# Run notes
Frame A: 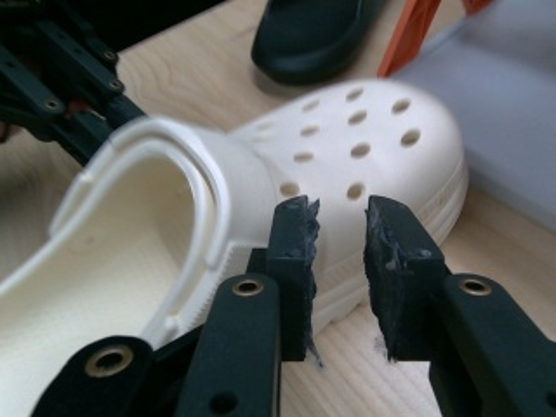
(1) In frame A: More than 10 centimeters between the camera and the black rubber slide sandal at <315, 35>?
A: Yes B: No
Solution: A: Yes
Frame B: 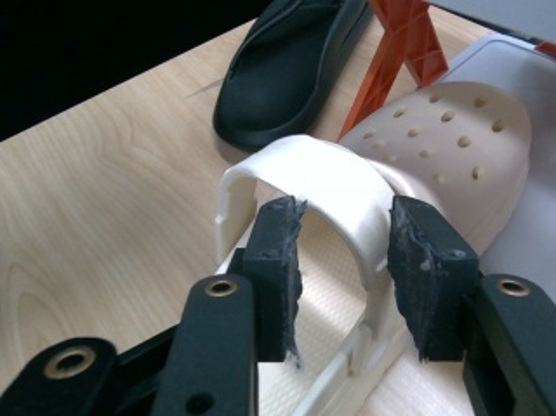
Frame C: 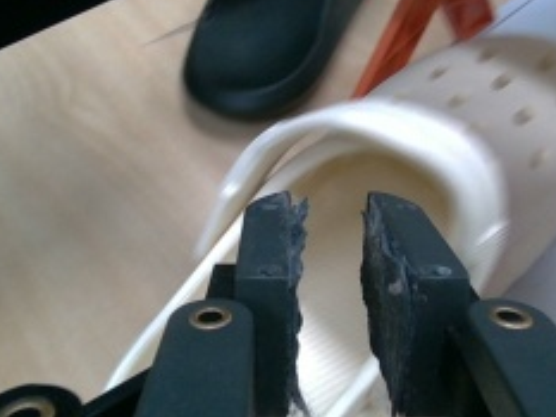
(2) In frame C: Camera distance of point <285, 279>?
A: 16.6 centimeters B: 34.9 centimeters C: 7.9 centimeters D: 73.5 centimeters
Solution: C: 7.9 centimeters
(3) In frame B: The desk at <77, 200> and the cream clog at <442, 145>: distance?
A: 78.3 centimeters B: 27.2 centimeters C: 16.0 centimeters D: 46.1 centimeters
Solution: B: 27.2 centimeters
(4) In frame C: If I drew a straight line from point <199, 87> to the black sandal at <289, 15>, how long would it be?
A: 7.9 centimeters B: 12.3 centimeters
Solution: A: 7.9 centimeters
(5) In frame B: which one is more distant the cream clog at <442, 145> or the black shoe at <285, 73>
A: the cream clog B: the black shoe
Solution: B: the black shoe
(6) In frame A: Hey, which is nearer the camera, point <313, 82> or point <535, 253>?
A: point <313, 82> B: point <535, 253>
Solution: B: point <535, 253>
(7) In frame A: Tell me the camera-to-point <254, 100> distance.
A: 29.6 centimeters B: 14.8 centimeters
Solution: A: 29.6 centimeters
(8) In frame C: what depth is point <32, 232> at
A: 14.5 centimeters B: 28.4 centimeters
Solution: B: 28.4 centimeters
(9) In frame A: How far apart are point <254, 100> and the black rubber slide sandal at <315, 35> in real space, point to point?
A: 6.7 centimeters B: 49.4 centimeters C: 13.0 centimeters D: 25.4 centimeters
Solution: A: 6.7 centimeters
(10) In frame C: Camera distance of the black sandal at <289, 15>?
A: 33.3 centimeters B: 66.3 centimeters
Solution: A: 33.3 centimeters
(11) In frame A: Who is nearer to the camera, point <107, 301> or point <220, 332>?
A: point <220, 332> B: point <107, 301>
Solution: A: point <220, 332>
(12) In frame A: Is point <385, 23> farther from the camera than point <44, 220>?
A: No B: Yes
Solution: B: Yes
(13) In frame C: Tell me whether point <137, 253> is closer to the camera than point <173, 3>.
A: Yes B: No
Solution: A: Yes
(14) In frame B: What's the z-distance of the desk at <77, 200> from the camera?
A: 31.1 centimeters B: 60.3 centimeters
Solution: A: 31.1 centimeters
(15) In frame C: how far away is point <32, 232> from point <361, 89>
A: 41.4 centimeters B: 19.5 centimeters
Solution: B: 19.5 centimeters
